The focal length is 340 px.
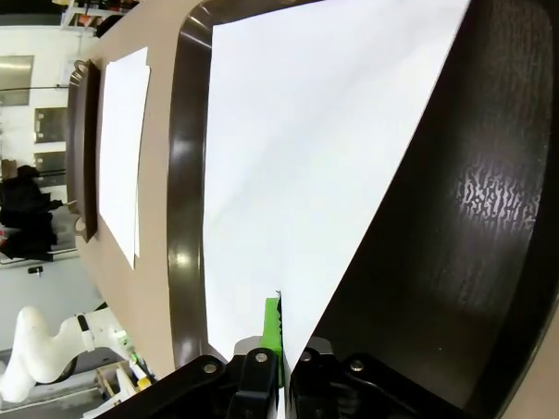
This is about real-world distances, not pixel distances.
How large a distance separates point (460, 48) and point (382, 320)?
0.480ft

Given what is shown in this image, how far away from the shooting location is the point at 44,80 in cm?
321.8

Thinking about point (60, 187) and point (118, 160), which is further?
point (60, 187)

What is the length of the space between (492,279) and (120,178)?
51.2 centimetres

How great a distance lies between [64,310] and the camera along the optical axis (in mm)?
3962

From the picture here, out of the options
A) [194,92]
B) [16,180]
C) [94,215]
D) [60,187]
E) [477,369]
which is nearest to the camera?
[477,369]

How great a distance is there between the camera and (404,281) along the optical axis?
0.529 feet

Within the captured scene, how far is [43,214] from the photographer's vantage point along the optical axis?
136.87 inches

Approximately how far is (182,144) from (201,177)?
3.3 cm

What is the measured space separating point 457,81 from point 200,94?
8.21 inches

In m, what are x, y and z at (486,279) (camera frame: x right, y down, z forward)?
(0.094, 0.031, 0.129)

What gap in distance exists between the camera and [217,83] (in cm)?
25.7

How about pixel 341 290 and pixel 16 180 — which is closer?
pixel 341 290

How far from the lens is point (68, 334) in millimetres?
778

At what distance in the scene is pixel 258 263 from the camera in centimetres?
23.6

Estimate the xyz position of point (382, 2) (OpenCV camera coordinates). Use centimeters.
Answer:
(5.4, -11.1, 14.8)

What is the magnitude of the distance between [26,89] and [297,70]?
4.483 m

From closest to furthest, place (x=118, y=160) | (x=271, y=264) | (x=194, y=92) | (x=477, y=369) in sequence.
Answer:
(x=477, y=369) → (x=271, y=264) → (x=194, y=92) → (x=118, y=160)

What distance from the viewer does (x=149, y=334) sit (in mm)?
485

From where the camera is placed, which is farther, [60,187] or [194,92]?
[60,187]

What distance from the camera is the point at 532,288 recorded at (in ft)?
0.366

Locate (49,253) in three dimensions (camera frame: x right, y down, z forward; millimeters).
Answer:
(-3032, 559, 3647)

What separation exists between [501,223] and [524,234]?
0.039 ft
